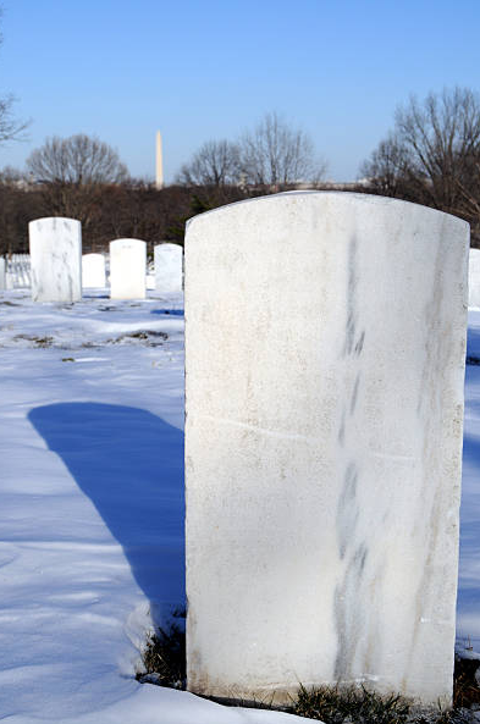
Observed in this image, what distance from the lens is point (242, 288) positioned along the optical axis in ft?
5.14

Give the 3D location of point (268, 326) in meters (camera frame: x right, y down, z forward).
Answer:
(0.06, -0.08, 1.56)

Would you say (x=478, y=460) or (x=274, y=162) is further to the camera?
(x=274, y=162)

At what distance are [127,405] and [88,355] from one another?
7.84 ft

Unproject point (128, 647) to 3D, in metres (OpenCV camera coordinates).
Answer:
(-0.28, 0.72, 1.75)

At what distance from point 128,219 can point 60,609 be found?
35452 mm

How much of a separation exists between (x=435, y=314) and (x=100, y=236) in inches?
1385

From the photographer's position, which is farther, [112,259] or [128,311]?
[112,259]

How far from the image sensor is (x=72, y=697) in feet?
4.91

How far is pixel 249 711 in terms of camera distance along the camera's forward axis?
1.52 m

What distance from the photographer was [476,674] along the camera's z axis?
173cm

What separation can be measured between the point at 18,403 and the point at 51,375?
1.13 meters

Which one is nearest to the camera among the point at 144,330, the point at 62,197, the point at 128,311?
the point at 144,330

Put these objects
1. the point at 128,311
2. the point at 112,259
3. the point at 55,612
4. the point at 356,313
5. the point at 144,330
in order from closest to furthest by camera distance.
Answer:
the point at 356,313
the point at 55,612
the point at 144,330
the point at 128,311
the point at 112,259

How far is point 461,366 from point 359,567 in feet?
1.69

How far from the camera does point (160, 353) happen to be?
7.10m

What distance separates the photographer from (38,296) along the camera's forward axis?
12.2 meters

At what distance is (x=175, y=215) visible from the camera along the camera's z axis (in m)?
34.9

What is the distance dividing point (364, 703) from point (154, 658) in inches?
20.6

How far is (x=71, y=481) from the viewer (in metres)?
3.12

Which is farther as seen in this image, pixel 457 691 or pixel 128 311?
pixel 128 311

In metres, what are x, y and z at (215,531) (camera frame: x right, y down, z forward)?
(-0.06, 0.40, 1.62)

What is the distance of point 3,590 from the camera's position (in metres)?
1.98
